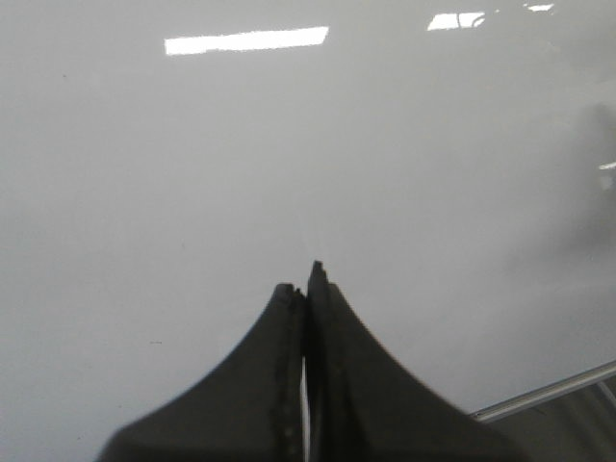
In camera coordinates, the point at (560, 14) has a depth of 374 mm.
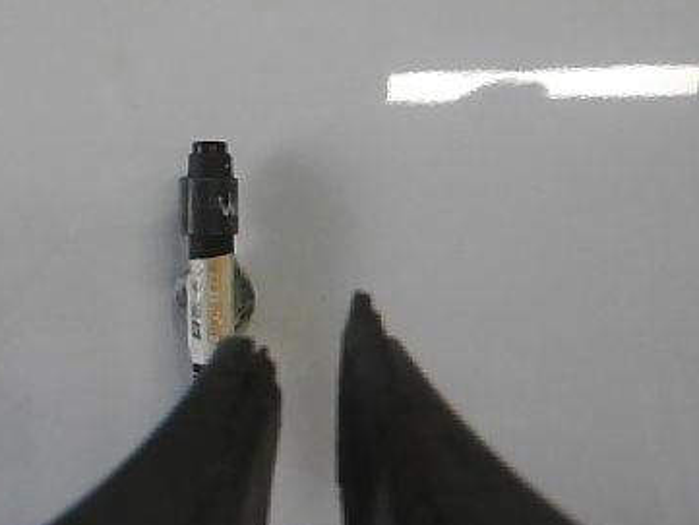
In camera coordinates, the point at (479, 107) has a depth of 364 mm.
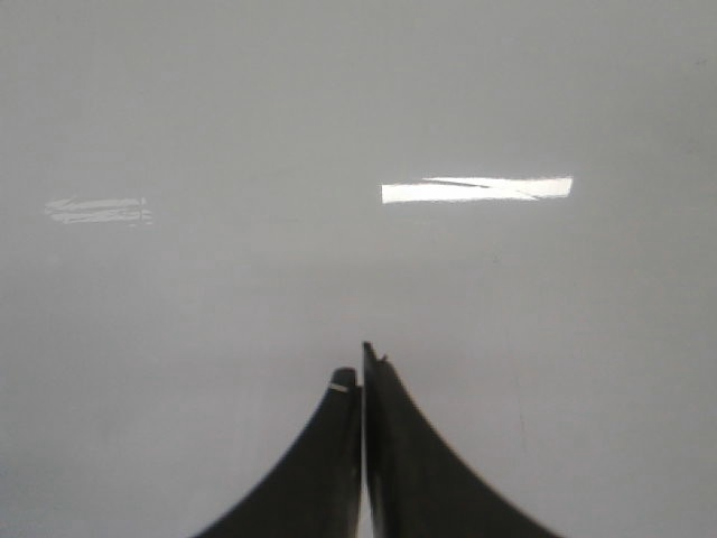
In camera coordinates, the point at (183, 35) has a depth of 413 mm.
